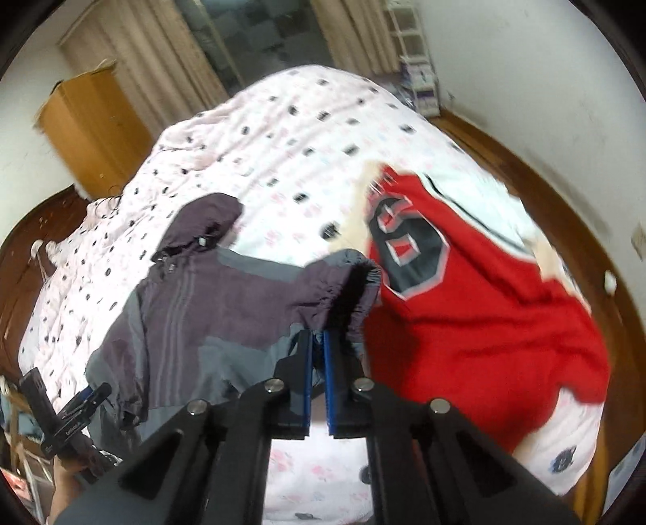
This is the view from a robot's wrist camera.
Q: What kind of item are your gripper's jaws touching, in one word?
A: jacket
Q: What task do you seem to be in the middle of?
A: handling clothes on a bed
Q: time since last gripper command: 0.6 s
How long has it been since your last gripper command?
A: 0.6 s
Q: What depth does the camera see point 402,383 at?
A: about 178 millimeters
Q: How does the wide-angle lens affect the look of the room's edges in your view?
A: they look curved and distorted
